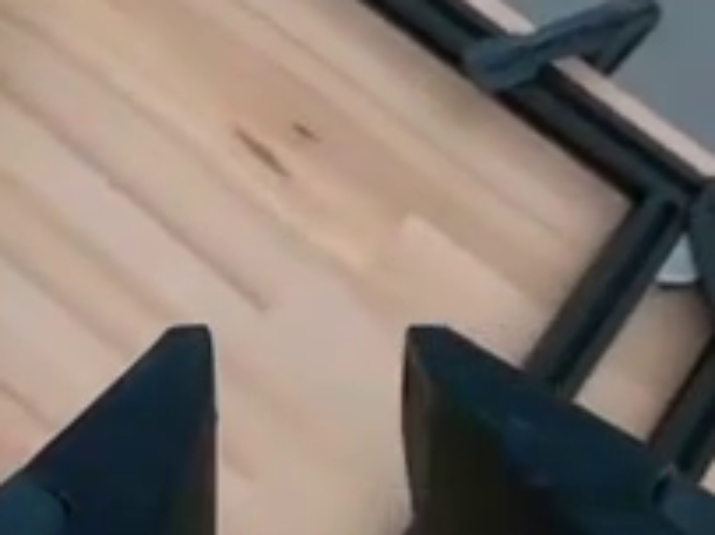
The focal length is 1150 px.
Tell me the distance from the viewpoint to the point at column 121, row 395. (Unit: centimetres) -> 8.7 centimetres
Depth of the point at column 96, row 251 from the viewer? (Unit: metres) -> 0.453 metres
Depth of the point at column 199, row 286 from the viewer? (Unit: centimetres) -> 45.9 centimetres
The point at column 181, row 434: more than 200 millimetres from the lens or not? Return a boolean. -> False
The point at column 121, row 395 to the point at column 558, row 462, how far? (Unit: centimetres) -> 3.2 centimetres
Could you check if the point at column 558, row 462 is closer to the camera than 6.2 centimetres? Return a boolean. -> False
